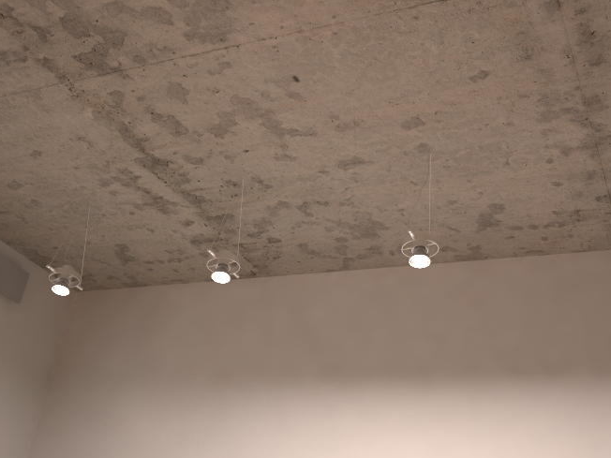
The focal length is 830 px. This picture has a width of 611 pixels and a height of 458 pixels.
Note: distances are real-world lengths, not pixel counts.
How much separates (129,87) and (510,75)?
135cm

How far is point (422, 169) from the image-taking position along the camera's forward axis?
3.22 m

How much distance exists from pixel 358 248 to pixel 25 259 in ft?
6.18

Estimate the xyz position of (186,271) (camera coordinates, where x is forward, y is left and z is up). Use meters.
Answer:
(4.37, 0.63, -0.22)

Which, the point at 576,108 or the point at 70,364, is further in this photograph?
the point at 70,364

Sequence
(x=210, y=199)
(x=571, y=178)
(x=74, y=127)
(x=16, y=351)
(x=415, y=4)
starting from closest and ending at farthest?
1. (x=415, y=4)
2. (x=571, y=178)
3. (x=74, y=127)
4. (x=210, y=199)
5. (x=16, y=351)

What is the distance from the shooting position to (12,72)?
10.2 feet

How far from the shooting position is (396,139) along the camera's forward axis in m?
3.07

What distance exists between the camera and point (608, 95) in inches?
106

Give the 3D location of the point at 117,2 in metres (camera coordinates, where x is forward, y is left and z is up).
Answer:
(2.69, 0.59, 0.71)

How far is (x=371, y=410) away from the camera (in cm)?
362

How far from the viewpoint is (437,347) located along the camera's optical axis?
3643 millimetres

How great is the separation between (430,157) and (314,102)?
49cm

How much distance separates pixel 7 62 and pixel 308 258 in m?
1.63

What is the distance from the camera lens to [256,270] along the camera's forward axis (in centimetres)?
423

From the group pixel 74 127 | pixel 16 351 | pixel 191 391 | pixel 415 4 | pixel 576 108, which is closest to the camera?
pixel 415 4

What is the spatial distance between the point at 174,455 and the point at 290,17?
229 cm

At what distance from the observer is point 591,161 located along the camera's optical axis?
9.85ft

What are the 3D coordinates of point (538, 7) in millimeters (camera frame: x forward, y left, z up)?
(2420, -676, 639)

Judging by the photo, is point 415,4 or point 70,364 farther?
point 70,364

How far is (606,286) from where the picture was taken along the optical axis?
3439 mm

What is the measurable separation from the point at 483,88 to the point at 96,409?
2701mm

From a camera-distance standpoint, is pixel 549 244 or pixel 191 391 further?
pixel 191 391
